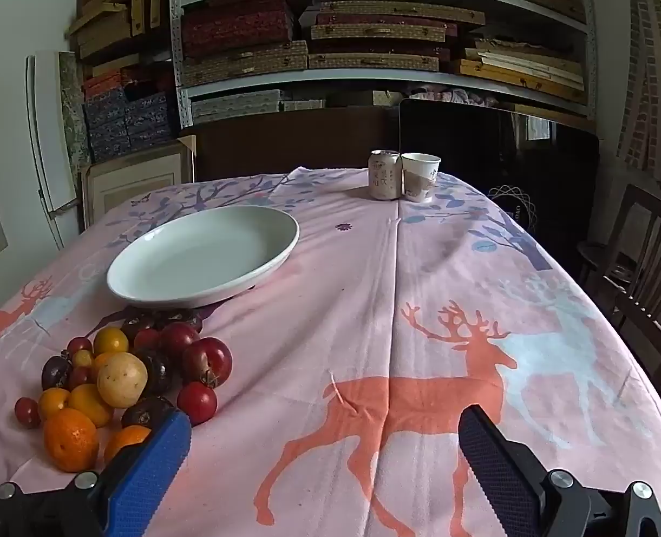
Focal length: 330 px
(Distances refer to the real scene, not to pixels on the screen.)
point (93, 387) to point (562, 229) dist - 168.2 cm
point (93, 387) camera range - 20.0 cm
farther from lens, point (562, 229) or point (218, 393) - point (562, 229)
camera-nearest of point (387, 350) and point (376, 188) - point (387, 350)
point (190, 473) depth from viewpoint - 16.9 cm
